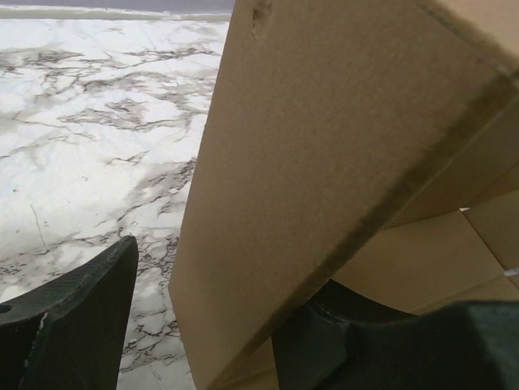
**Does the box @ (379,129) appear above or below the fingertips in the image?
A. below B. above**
B

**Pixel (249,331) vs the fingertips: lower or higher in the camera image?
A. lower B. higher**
A

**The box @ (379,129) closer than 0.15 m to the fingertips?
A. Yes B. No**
A

